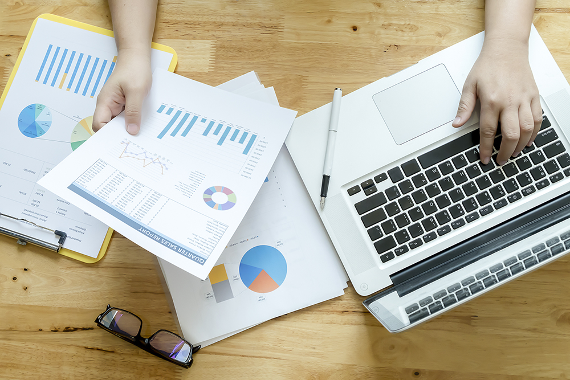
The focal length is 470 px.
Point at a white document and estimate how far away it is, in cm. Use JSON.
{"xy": [270, 255], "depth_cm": 61.5}
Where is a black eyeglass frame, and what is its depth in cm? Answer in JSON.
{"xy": [146, 341], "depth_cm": 60.1}
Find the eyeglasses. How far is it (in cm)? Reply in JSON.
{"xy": [150, 344], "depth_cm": 59.7}
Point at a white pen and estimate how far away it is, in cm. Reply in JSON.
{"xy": [330, 143], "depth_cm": 59.3}
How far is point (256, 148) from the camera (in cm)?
57.9
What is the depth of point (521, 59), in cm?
58.1
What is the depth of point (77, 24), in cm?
66.6
